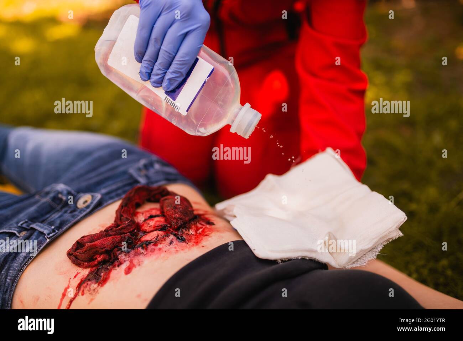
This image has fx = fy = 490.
- the clear plastic bottle near [204, 102] z-depth: 57.1 cm
- range to the white bottle cap near [245, 121]: 52.8 cm
- the white label on bottle near [133, 70] depth from viewpoint: 55.5 cm
- the folded gauze near [315, 215] distance from viewpoint: 54.9 cm
- viewer distance to pixel [32, 242]: 54.2 cm
- distance from camera to pixel [155, 217]: 55.8 cm
